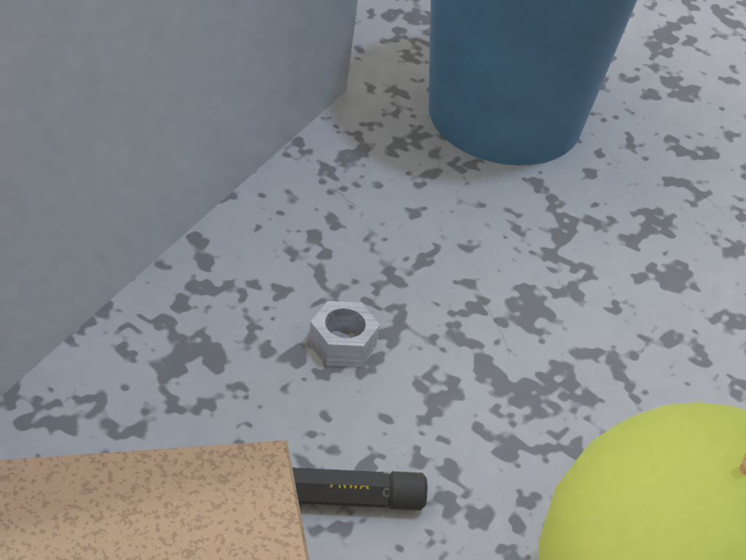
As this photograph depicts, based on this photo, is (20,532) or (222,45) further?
(222,45)

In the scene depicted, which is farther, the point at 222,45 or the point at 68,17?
the point at 222,45

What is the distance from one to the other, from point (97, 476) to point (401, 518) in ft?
0.311

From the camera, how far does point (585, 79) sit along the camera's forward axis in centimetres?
47.4

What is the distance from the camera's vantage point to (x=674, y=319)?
453 mm

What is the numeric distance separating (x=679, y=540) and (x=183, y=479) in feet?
0.329

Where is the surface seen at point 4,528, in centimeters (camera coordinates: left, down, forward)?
(7.2, 4.8, 31.2)

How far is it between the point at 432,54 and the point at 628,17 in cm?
6.1

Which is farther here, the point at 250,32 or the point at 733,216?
the point at 733,216

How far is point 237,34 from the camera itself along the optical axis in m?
0.430

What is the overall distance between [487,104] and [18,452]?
0.175m

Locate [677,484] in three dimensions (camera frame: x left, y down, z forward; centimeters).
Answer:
(-6.2, 4.1, 32.5)

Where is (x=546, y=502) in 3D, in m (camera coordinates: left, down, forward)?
(-0.043, 0.055, 0.401)

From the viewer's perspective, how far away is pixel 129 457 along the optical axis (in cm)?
32.8

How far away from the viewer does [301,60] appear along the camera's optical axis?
1.550 feet

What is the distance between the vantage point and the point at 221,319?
0.434 metres

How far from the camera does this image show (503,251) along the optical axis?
466 mm

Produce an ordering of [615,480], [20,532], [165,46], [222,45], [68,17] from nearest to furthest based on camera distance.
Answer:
1. [20,532]
2. [615,480]
3. [68,17]
4. [165,46]
5. [222,45]

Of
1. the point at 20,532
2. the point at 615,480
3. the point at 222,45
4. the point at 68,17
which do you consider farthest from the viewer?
the point at 222,45

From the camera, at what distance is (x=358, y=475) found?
389mm

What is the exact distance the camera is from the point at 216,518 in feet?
1.047

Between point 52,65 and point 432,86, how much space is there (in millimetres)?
165
